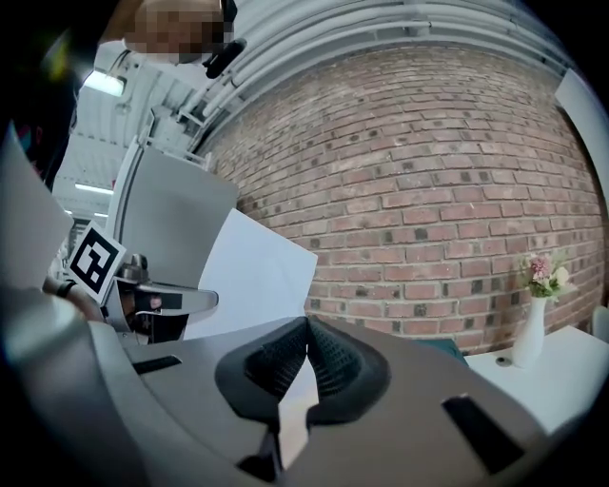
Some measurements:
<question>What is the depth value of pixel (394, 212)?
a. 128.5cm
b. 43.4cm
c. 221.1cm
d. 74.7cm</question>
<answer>b.</answer>
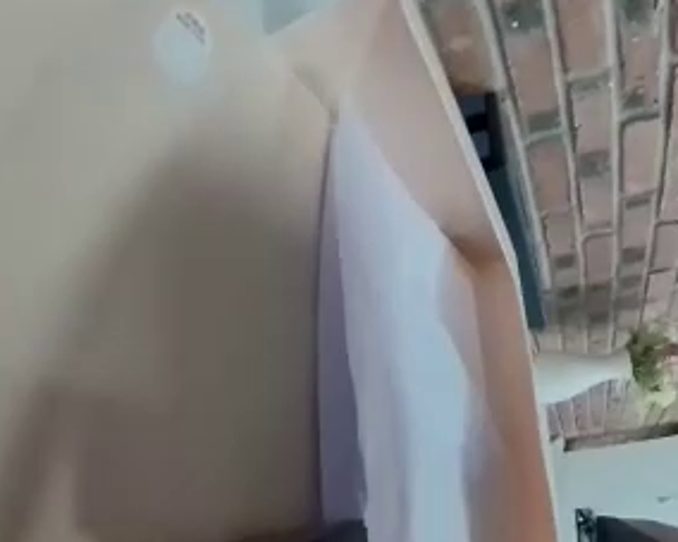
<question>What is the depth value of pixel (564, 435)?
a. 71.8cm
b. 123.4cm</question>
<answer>b.</answer>
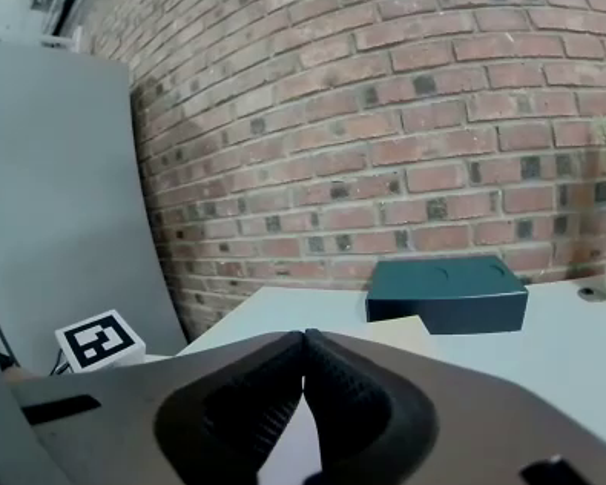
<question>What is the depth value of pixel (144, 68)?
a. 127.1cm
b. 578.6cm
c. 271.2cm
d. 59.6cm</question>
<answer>d.</answer>
